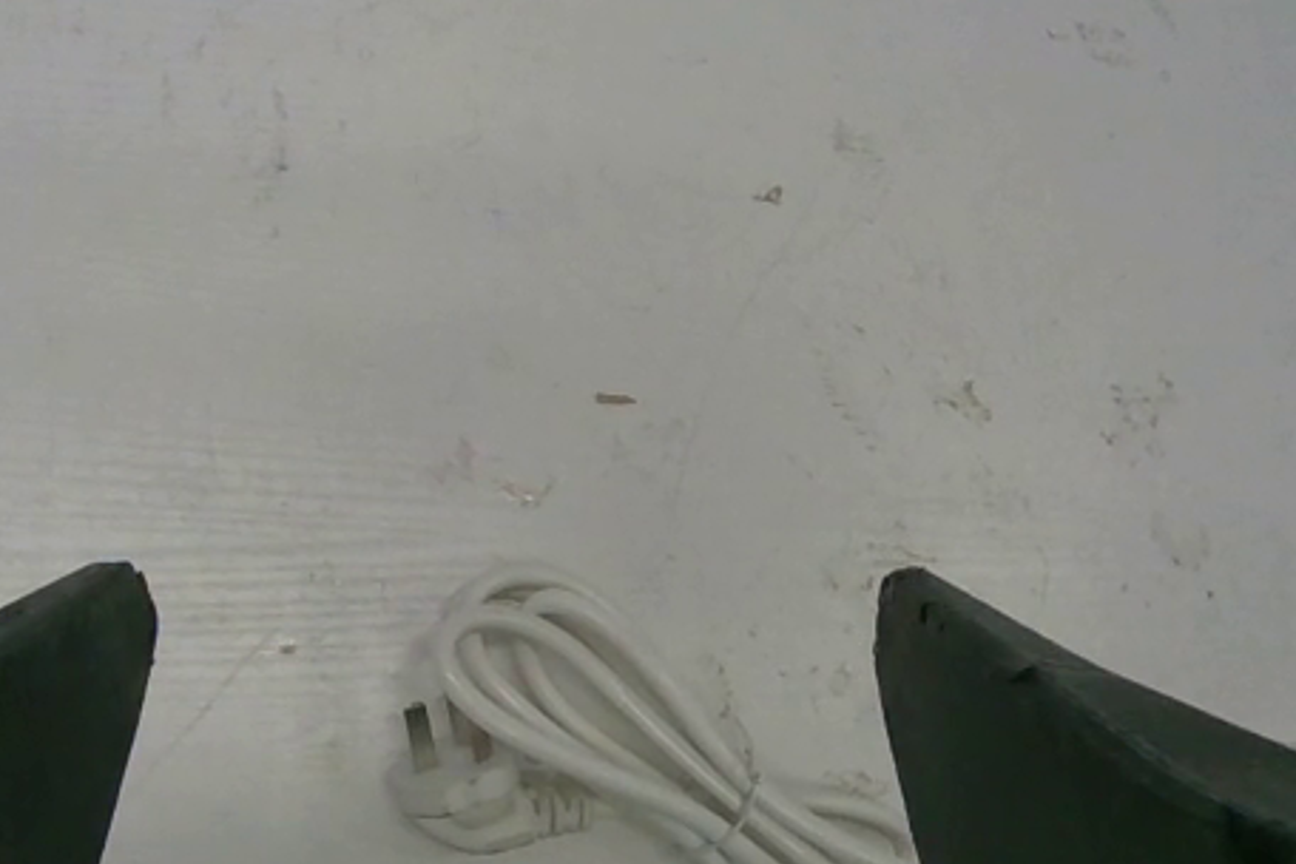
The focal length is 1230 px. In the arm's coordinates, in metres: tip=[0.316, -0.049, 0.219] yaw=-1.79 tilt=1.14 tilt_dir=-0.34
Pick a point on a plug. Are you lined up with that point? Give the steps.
Plug: pixel (484, 805)
Going straight down, the gripper lands at: (344, 681)
Gap right in the image: about 0.040 m
Gap up in the image: about -0.034 m
Image right, in the arm's axes = (cos(yaw), sin(yaw)) = (cos(-1.79), sin(-1.79)) = (-0.217, -0.976)
Image up, in the arm's axes = (-sin(yaw), cos(yaw)) = (0.976, -0.217)
Move = gap right * image right + gap up * image up = 0.040 * (-0.217, -0.976) + (-0.034) * (0.976, -0.217) = (-0.042, -0.032) m
New position = tip + move = (0.316, -0.049) + (-0.042, -0.032) = (0.274, -0.081) m
Length of the move = sqrt((-0.042)^2 + (-0.032)^2) = 0.053 m
Lined up (within 0.02 m)? 0.053 >= 0.02, so no
